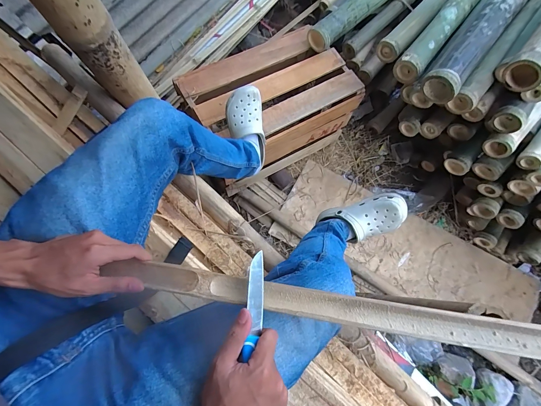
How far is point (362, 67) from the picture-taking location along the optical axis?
1.17m

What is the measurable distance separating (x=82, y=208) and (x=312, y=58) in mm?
940

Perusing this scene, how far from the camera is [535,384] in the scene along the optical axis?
1.11 meters

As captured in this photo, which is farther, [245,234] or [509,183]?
[509,183]

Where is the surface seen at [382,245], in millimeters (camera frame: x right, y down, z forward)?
(503, 193, 1238)

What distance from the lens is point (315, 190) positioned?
50.01 inches

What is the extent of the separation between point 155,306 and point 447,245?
1.28 meters

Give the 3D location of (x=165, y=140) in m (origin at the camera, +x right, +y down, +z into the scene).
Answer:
(-0.159, -0.095, 0.417)

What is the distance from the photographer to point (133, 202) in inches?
15.53

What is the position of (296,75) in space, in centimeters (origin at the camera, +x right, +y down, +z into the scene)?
(9.3, -45.7, 98.5)

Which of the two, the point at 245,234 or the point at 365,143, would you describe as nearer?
the point at 245,234

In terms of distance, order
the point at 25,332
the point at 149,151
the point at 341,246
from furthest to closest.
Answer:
the point at 341,246 > the point at 149,151 > the point at 25,332

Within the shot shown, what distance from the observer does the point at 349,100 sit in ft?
3.28

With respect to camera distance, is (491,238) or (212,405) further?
(491,238)

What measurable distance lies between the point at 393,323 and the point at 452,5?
993 mm

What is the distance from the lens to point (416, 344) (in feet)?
3.66

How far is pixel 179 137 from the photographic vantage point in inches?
17.37

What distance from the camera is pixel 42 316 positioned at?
0.32 metres

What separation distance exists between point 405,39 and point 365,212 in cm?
58.6

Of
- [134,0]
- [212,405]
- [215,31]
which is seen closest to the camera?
[212,405]

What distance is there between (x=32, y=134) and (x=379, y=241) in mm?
1223

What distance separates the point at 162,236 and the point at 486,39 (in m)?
0.94

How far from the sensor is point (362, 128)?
1.36 m
